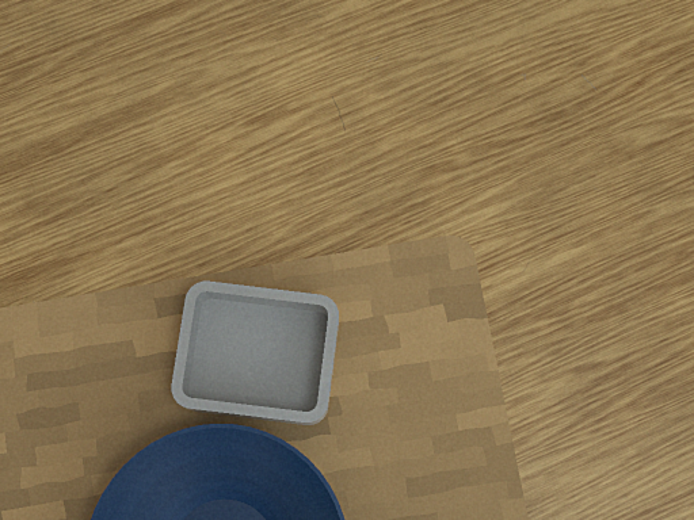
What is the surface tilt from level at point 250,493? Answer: 38 deg
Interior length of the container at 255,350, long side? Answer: 6.7cm
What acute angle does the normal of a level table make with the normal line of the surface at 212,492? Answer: 38 deg
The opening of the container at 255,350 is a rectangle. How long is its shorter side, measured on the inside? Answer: 5.3cm
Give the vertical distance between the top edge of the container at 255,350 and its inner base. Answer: 2.1cm
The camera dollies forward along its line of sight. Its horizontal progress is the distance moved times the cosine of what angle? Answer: 77 deg
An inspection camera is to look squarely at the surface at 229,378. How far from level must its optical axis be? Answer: 90 deg
